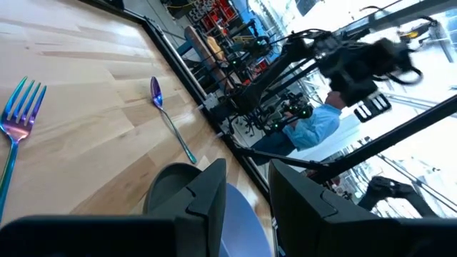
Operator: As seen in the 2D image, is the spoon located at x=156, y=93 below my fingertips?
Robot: No.
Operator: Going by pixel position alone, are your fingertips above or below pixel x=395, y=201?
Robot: Above.
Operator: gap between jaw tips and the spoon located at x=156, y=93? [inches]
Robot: Roughly 17.1 in.
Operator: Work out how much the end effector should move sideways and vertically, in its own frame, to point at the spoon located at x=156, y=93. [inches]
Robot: Left by 6.7 in, down by 1.5 in.
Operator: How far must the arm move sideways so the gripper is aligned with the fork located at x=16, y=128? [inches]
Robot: Left by 8.4 in.
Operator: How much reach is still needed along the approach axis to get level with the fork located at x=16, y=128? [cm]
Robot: Roughly 10.7 cm.
